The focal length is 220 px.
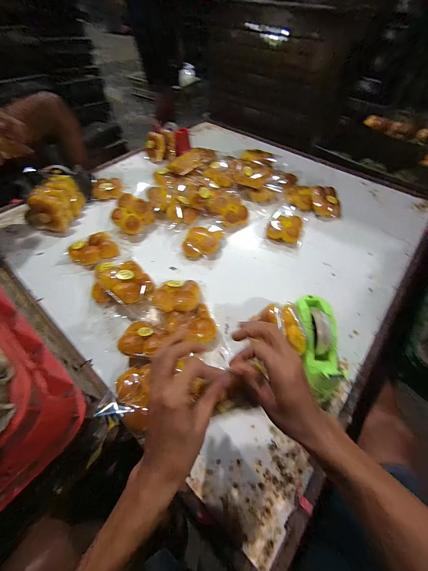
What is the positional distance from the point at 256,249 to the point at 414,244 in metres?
0.525

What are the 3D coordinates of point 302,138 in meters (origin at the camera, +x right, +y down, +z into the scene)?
(0.478, -0.795, 1.172)

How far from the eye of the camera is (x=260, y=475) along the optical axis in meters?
0.386

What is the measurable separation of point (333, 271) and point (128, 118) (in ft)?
7.797

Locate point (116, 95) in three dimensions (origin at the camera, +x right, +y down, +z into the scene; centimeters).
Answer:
(-85.4, -167.0, 190.8)

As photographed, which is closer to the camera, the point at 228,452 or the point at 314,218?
the point at 228,452

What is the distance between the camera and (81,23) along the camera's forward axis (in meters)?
1.546

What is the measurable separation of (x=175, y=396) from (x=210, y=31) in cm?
156.3

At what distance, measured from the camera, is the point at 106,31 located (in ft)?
5.424

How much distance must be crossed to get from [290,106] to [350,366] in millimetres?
1270

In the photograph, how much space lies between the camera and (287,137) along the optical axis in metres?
1.229

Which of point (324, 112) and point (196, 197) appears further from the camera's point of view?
point (324, 112)

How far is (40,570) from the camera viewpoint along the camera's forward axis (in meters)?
0.231

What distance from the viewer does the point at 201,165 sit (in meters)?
0.891

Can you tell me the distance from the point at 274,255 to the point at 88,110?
2.222 meters

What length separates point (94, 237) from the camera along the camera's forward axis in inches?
25.41

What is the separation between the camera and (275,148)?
3.620 feet

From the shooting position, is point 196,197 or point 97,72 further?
point 97,72

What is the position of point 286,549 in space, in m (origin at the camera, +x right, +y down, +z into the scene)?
(0.109, 0.397, 0.326)

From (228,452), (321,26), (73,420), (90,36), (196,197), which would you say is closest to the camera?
(73,420)

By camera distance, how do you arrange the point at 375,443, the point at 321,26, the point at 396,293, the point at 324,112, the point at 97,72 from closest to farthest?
the point at 375,443 → the point at 396,293 → the point at 321,26 → the point at 324,112 → the point at 97,72

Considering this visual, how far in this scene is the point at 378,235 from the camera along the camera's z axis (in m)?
0.743

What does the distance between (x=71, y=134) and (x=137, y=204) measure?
21.67 inches
